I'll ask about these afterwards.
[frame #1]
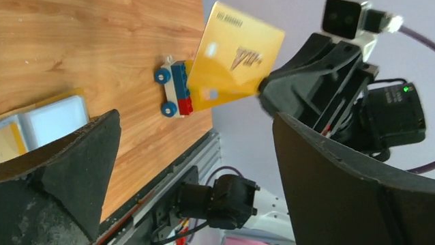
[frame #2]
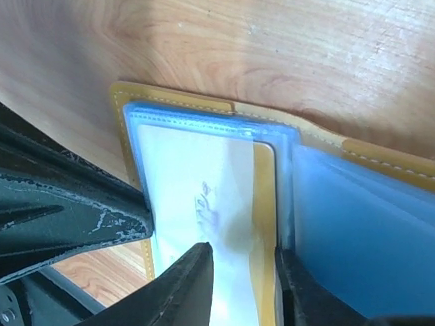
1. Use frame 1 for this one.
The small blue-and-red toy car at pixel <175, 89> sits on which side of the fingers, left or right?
Horizontally, the small blue-and-red toy car at pixel <175, 89> is offset from the gripper to the left.
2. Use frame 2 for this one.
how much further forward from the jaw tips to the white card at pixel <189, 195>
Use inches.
The forward distance from the fingertips along the approach axis to the white card at pixel <189, 195> is 0.8 inches.
